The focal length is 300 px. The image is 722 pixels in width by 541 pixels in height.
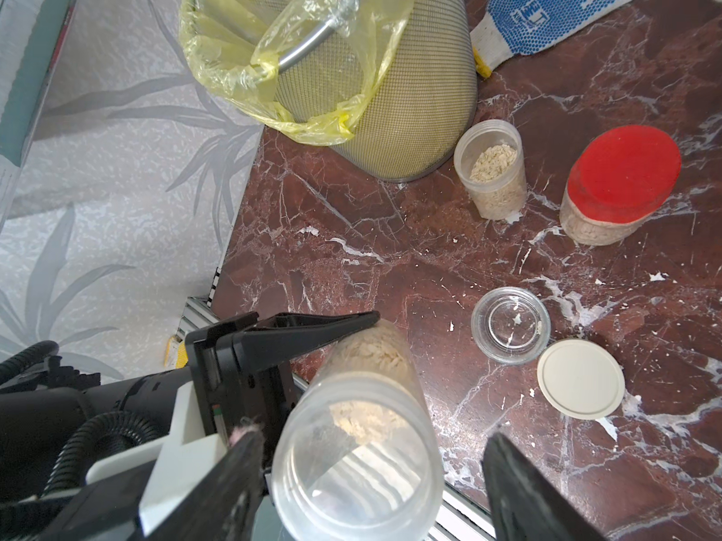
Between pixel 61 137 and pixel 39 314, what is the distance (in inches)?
11.24

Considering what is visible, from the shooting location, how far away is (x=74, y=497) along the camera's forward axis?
0.327ft

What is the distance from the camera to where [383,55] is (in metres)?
0.24

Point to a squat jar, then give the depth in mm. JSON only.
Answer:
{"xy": [510, 325], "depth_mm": 380}

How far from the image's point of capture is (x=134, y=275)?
642 mm

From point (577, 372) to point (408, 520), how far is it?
320 millimetres

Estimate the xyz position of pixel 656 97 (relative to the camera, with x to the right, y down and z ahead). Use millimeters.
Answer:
(333, -181, 331)

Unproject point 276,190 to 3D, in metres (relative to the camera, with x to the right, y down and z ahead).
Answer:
(-0.171, -0.153, 0.630)

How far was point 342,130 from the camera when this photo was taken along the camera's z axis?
0.30m

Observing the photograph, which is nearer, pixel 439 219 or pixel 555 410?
pixel 555 410

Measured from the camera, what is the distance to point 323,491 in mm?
100

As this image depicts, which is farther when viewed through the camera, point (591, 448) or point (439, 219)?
point (439, 219)

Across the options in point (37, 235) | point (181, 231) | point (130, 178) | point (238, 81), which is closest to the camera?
point (238, 81)

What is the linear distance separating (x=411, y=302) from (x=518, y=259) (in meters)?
0.15

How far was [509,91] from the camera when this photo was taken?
1.362 feet

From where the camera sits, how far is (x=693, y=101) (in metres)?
0.32

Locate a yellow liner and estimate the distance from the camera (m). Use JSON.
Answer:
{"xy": [370, 93], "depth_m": 0.268}

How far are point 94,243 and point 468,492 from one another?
2.379 feet

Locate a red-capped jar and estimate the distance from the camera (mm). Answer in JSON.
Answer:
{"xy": [622, 174], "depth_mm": 235}

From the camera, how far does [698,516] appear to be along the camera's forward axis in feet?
0.91
